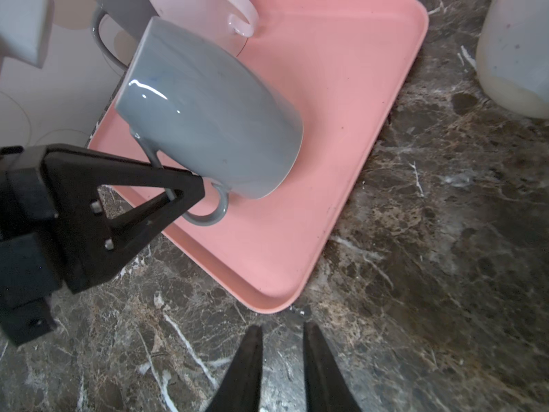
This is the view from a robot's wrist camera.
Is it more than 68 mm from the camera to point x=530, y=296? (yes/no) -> Yes.
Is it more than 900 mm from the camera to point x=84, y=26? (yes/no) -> No.
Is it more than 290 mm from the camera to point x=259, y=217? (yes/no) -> No.
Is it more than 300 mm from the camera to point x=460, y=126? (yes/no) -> No.
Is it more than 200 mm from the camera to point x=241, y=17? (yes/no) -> Yes.
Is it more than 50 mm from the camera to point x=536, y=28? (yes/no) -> Yes.
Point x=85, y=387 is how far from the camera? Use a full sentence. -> The photo places point x=85, y=387 at a depth of 249 mm.
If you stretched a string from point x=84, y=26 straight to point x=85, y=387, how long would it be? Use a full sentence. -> The 3D distance between point x=84, y=26 and point x=85, y=387 comes to 491 mm.
